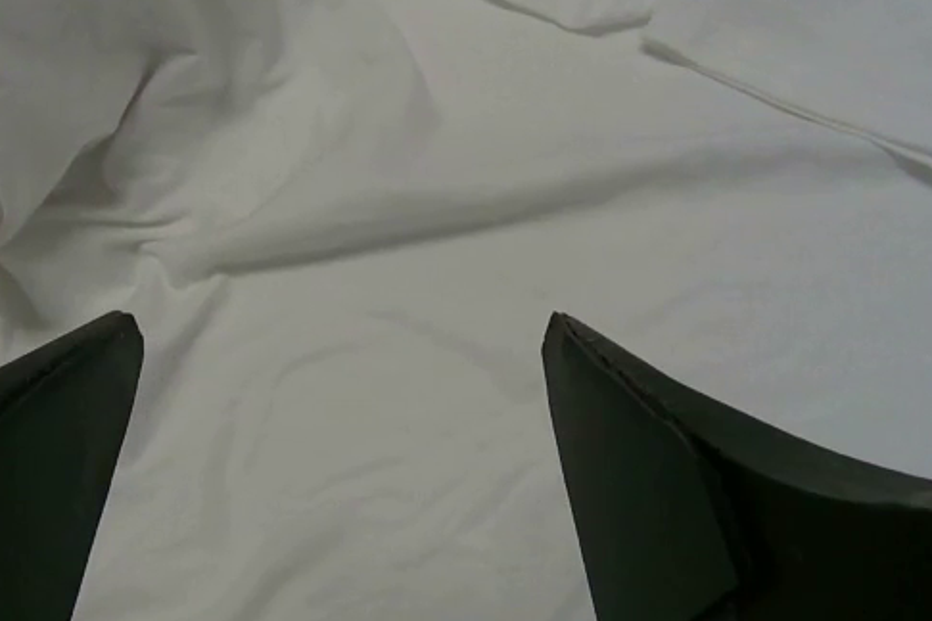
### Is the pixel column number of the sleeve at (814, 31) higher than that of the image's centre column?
yes

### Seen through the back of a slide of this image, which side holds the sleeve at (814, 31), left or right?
left

